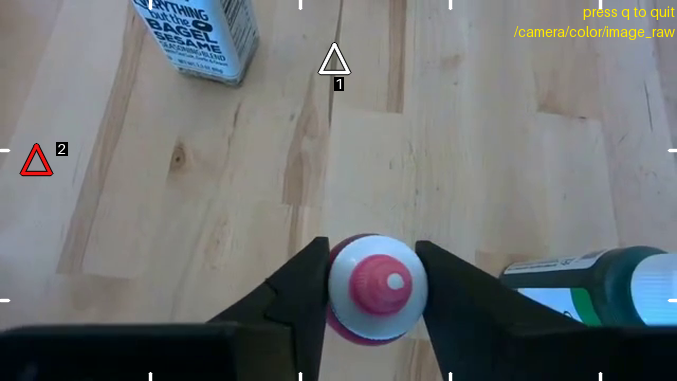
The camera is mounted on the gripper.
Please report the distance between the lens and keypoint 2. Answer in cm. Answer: 18.6
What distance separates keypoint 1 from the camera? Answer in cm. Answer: 21.8
